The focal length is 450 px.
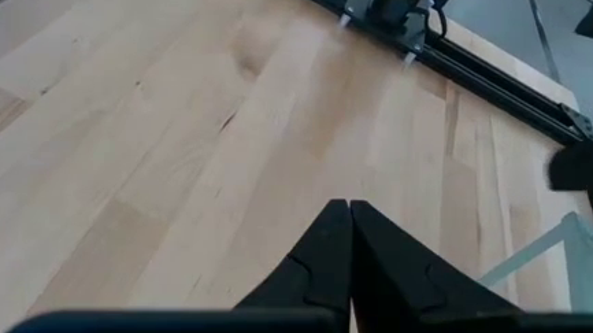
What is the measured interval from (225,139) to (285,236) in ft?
0.349

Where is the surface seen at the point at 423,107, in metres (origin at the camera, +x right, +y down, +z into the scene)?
(0.167, -0.077, 0.572)

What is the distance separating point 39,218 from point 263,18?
350 mm

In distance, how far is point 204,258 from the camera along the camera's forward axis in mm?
336

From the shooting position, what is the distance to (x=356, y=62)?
0.570 meters

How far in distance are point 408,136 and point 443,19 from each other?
254mm

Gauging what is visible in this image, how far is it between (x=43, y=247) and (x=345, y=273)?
28.7cm

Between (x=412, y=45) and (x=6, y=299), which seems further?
(x=412, y=45)

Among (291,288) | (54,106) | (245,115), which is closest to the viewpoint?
(291,288)

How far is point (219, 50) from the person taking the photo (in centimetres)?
47.7

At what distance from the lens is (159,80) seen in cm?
41.9

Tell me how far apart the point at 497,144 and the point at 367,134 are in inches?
8.56

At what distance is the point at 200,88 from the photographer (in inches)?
17.08

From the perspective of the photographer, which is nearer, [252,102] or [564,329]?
[564,329]

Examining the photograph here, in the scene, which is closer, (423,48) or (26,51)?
(26,51)

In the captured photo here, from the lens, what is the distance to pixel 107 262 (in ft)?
1.007

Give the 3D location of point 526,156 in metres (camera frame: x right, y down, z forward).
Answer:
(0.320, -0.014, 0.605)

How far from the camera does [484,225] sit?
48.5 centimetres

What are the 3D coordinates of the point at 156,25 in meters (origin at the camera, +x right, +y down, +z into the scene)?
(-0.146, -0.148, 0.461)

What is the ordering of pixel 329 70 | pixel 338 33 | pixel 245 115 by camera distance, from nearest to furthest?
pixel 245 115
pixel 329 70
pixel 338 33

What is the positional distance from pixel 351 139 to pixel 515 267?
0.203 metres

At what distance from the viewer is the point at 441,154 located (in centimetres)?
52.9

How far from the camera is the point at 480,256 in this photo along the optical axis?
454 millimetres
